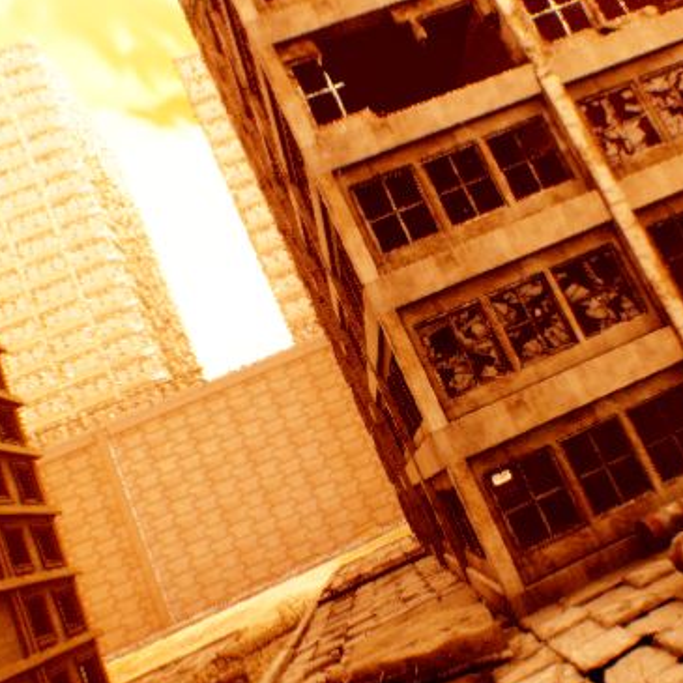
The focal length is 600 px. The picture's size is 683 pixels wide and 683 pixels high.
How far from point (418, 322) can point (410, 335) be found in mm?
292

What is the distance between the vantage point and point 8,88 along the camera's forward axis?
257 ft

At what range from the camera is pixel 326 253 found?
15610mm

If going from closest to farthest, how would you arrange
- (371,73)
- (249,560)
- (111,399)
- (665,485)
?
(665,485) → (371,73) → (249,560) → (111,399)

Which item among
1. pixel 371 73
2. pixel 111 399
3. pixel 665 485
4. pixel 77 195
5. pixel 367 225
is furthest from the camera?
pixel 77 195

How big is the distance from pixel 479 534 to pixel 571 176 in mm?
7207

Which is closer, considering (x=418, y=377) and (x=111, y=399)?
(x=418, y=377)

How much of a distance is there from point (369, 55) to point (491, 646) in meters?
12.7

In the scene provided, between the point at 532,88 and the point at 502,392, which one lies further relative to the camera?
the point at 532,88

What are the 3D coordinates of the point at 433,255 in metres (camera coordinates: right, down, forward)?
(1.80, -1.60, 11.42)

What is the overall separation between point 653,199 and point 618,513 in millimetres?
6124

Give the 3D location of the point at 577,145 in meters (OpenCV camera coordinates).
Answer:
(4.69, -3.84, 11.68)

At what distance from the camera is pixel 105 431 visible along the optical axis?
56406mm

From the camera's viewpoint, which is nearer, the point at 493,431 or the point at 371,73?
the point at 493,431

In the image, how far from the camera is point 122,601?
52418mm

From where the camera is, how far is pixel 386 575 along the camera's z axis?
75.3ft

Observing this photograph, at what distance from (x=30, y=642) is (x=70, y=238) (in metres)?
56.6

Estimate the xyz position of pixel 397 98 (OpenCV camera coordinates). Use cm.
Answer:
(157, -632, 1619)

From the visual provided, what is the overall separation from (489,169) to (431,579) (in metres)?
11.9

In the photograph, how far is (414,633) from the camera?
9.49m

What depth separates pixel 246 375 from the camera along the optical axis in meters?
57.1

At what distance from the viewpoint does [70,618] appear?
1136 inches

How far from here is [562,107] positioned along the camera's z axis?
1192 centimetres
